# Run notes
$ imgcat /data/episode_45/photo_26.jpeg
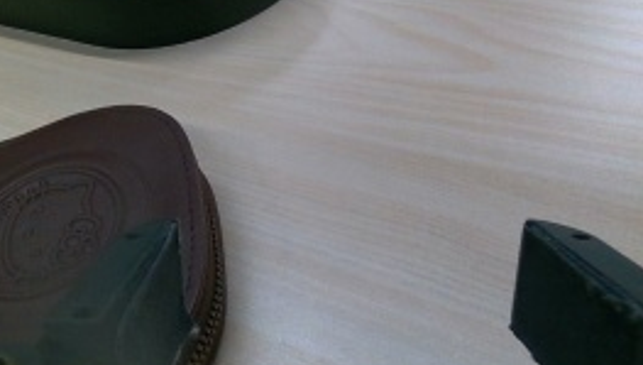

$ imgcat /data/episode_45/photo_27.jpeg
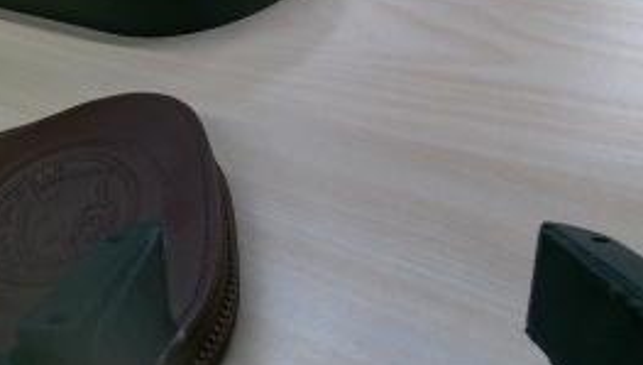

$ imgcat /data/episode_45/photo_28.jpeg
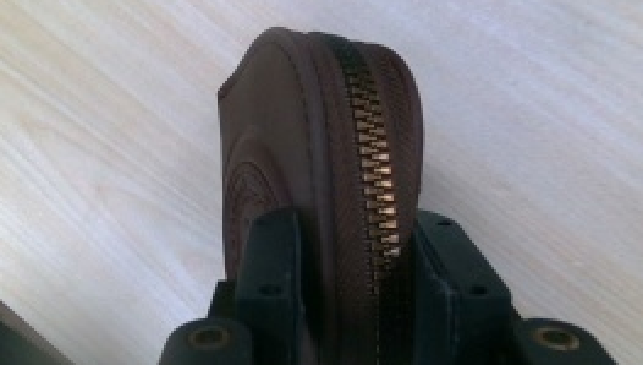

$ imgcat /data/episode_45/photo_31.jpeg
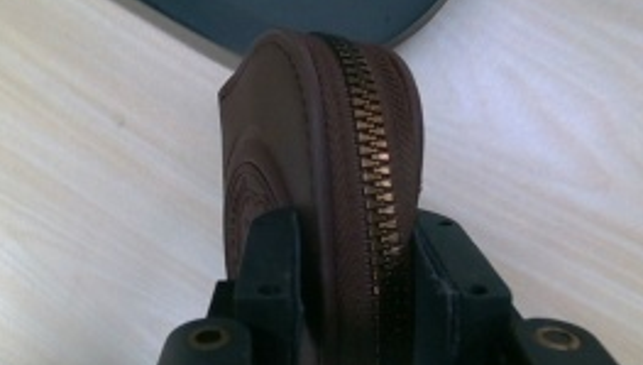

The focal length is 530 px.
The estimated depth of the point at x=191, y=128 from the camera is 0.249 m.
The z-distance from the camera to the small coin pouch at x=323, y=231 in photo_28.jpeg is 0.096 m.
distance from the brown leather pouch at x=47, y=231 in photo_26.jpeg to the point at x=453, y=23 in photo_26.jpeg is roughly 0.177 m
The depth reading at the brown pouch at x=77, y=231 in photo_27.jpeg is 0.151 m.
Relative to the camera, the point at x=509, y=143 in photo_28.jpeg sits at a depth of 0.180 m.
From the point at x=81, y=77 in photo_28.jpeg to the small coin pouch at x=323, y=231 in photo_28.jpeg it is 0.152 m.
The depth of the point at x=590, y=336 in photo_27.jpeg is 0.083 m.
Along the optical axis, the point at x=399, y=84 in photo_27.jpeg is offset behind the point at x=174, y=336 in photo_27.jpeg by 0.092 m.
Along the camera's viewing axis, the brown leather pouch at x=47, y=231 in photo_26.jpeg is 0.155 m out.
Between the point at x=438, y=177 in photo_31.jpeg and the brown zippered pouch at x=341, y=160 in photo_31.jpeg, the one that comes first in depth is the brown zippered pouch at x=341, y=160 in photo_31.jpeg.
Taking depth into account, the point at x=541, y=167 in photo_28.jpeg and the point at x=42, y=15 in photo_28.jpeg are 0.192 m apart.
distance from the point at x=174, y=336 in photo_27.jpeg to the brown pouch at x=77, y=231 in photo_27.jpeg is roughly 0.055 m
